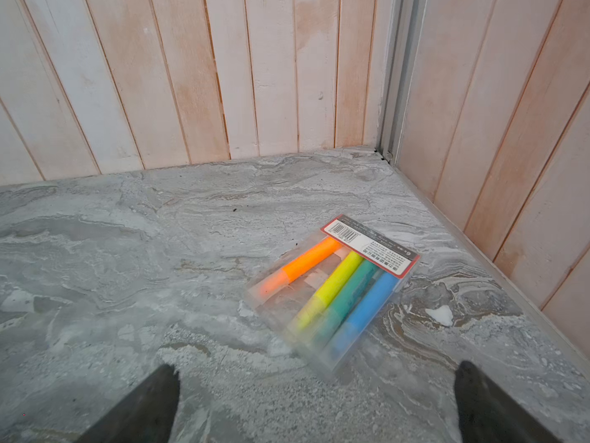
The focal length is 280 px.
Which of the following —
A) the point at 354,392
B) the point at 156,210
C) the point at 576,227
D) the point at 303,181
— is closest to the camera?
the point at 354,392

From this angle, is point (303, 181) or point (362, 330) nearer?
point (362, 330)

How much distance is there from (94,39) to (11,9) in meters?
0.082

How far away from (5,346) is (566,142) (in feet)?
1.604

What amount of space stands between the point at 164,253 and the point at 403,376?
0.797 feet

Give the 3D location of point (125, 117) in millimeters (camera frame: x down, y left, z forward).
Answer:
(-144, 250, 431)

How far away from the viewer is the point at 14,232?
330 millimetres

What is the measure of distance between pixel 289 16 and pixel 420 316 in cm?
40.3

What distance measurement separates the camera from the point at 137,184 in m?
0.400

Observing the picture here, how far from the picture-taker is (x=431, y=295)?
0.240 metres

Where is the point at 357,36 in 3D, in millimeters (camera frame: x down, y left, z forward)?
(-267, -96, 424)

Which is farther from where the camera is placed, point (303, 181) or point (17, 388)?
point (303, 181)

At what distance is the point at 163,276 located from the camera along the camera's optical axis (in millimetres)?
272

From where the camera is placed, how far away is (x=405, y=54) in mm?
417

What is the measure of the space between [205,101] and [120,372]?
0.358m

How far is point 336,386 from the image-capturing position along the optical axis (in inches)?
7.42

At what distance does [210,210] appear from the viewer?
1.140ft

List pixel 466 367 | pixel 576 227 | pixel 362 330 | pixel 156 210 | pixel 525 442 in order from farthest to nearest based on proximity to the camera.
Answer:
pixel 156 210, pixel 576 227, pixel 362 330, pixel 466 367, pixel 525 442

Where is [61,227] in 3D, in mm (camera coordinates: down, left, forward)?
(6, 265, 335)

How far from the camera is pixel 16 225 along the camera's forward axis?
1.117ft

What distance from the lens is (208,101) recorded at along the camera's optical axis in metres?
0.438

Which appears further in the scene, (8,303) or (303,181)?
(303,181)

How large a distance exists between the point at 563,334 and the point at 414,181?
0.277m
